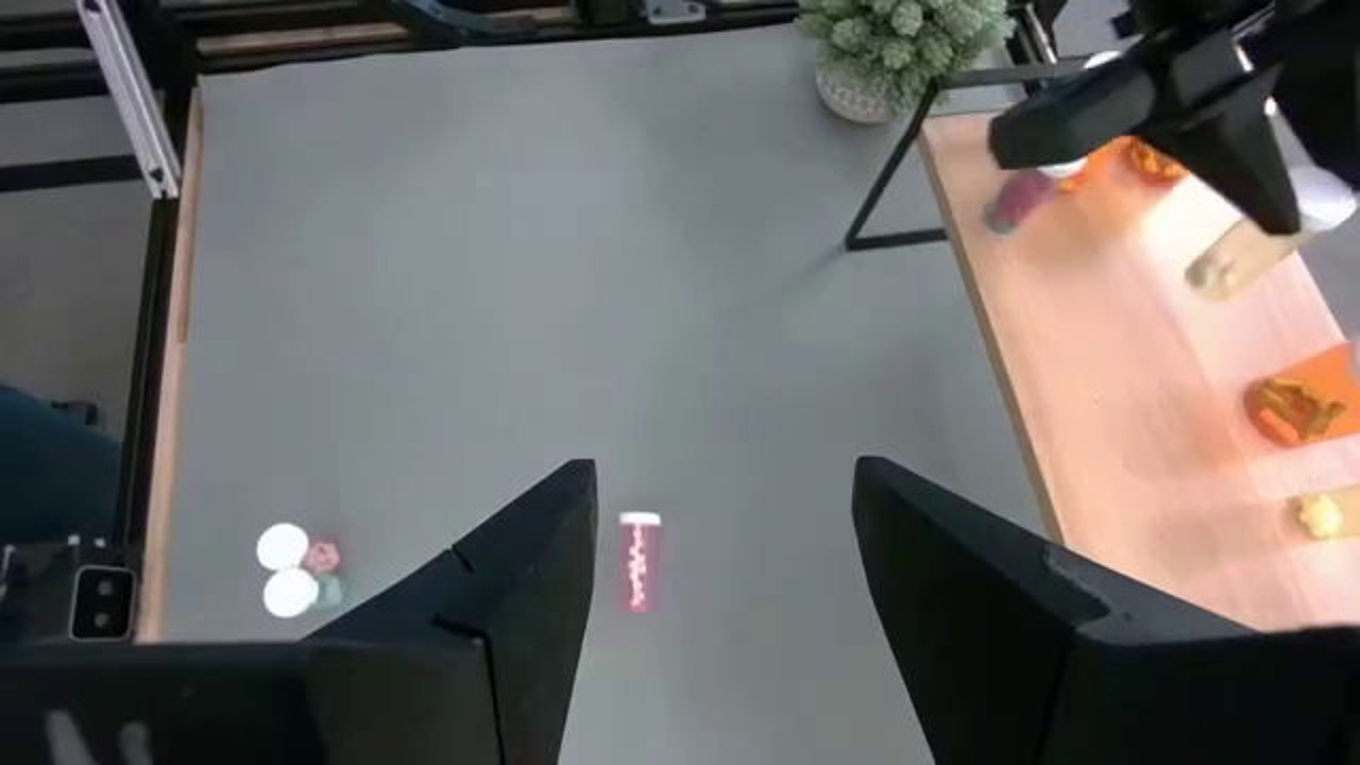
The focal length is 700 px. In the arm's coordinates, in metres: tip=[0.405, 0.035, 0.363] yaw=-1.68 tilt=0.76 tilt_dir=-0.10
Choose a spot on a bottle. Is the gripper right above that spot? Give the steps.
Bottle: at (1301, 402)
Where the gripper would land: (694, 630)
Error right in the image ≈ 0.296 m
Error up in the image ≈ 0.097 m
Image right, in the arm's axes = (cos(yaw), sin(yaw)) = (cos(-1.68), sin(-1.68)) = (-0.109, -0.994)
Image up, in the arm's axes = (-sin(yaw), cos(yaw)) = (0.994, -0.109)
Move = error right × image right + error up × image up = 0.296 × (-0.109, -0.994) + 0.097 × (0.994, -0.109) = (0.064, -0.305) m
Target = tip + move = (0.405, 0.035) + (0.064, -0.305) = (0.469, -0.270) m
Distance to move = √(0.064² + (-0.305)²) = 0.312 m
Lined up (within 0.02 m)? 0.312 ≥ 0.02, so no
